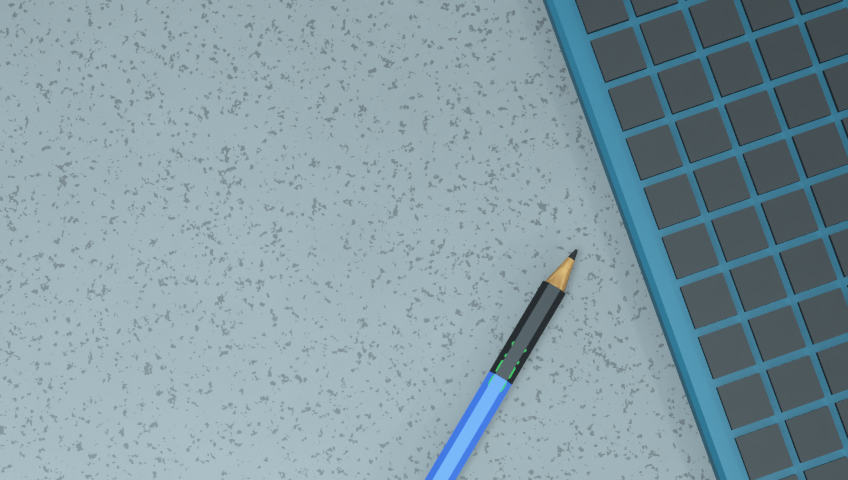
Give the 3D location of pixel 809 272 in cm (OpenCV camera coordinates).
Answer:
(13.8, 1.2, 73.3)

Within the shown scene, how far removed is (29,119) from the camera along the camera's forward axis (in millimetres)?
757

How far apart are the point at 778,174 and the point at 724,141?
0.074 feet

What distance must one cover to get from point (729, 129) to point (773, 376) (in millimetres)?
91

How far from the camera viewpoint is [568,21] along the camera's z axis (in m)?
0.747

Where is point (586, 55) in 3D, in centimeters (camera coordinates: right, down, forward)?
(5.9, -6.7, 74.5)

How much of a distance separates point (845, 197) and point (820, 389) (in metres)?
0.070

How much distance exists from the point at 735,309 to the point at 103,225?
0.232m

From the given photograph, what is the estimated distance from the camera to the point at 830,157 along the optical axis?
73.8 cm

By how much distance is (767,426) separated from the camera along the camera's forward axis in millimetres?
729

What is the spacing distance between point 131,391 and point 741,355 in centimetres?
22.1

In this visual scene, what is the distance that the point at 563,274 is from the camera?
74.2cm

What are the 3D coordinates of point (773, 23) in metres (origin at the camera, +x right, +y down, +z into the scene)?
(0.127, -0.079, 0.743)

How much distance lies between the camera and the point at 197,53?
760 millimetres

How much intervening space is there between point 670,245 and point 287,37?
0.161 meters

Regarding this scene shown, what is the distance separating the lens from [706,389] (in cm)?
73.1

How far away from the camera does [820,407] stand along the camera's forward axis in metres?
0.730

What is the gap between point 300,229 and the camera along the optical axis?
2.468 feet
